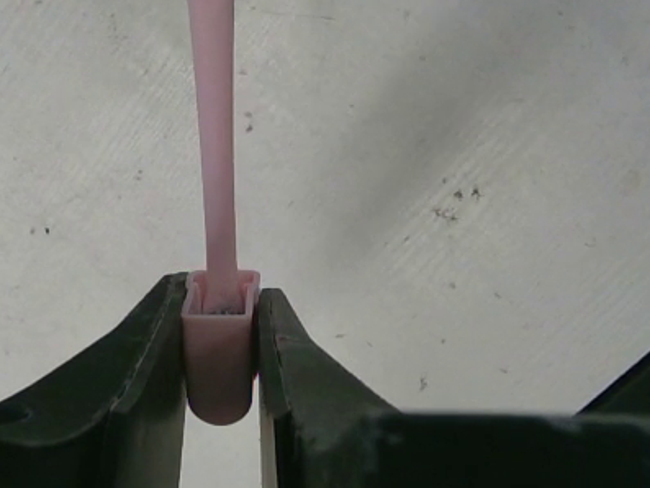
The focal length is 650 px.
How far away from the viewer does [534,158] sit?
0.301 metres

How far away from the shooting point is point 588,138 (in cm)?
29.7

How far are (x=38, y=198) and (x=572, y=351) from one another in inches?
10.81

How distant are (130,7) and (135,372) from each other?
24.1 centimetres

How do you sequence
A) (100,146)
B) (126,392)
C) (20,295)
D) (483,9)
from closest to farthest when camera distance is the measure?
(126,392) → (483,9) → (100,146) → (20,295)

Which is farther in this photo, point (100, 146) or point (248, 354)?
point (100, 146)

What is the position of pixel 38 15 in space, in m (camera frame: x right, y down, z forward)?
(-0.134, -0.108, 0.285)

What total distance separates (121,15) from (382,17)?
0.118 metres

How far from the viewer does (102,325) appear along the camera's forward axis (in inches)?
13.09

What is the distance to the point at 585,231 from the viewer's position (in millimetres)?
310

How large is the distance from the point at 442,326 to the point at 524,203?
2.78 inches

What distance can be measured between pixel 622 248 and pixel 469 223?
7.0cm

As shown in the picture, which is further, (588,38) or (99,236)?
(99,236)

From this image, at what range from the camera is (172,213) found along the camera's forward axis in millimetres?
313

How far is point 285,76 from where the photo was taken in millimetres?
292

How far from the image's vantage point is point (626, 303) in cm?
32.0

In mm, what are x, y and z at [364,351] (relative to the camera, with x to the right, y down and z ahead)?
(19, 54, 332)

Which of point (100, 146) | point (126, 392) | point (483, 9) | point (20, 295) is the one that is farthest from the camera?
point (20, 295)

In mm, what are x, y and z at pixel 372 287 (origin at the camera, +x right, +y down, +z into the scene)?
(22, 21, 322)

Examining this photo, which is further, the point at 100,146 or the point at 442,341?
the point at 442,341

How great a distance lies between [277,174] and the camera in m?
0.306

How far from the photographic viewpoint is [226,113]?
12.5cm

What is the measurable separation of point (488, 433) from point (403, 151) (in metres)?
0.273
